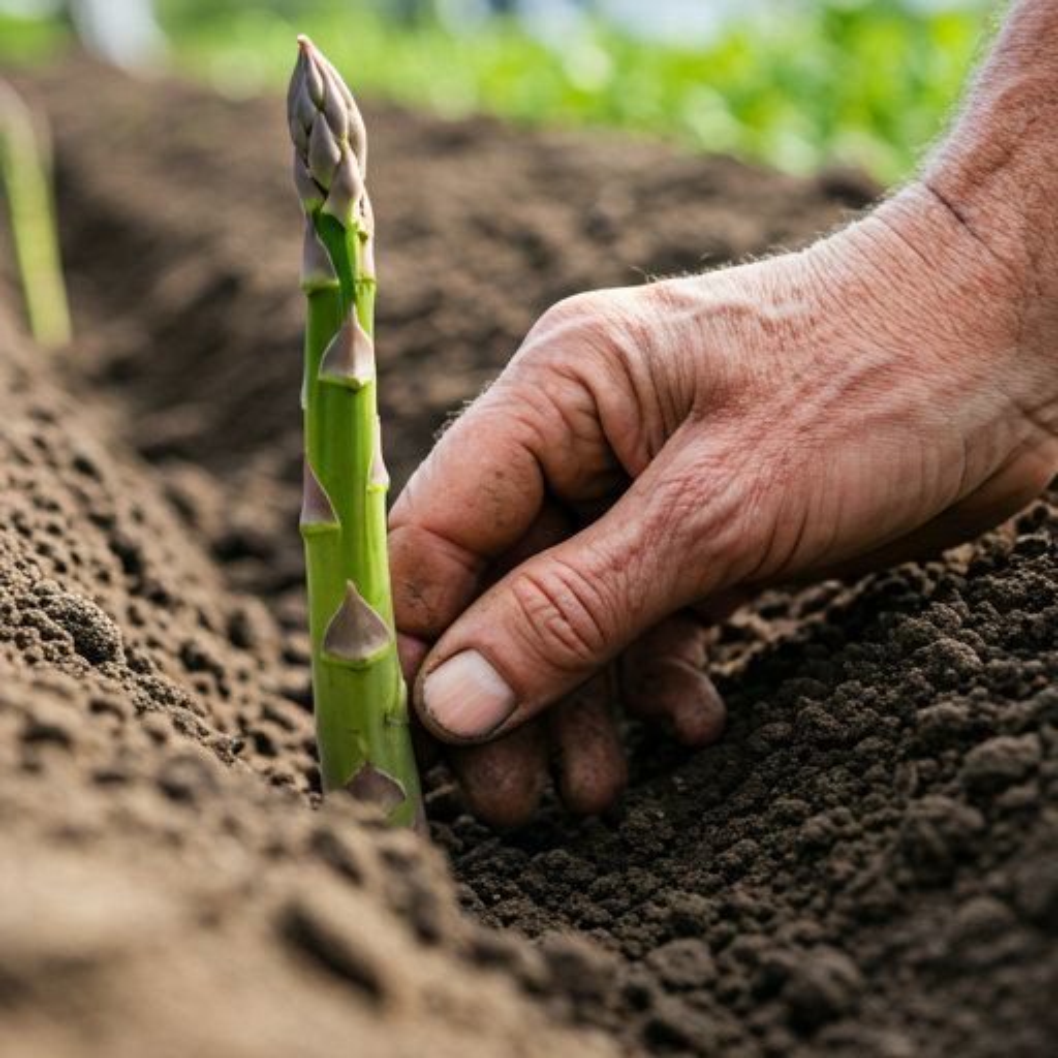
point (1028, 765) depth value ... 29cm
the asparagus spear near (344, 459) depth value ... 32cm
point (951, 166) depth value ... 36cm
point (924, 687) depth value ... 32cm
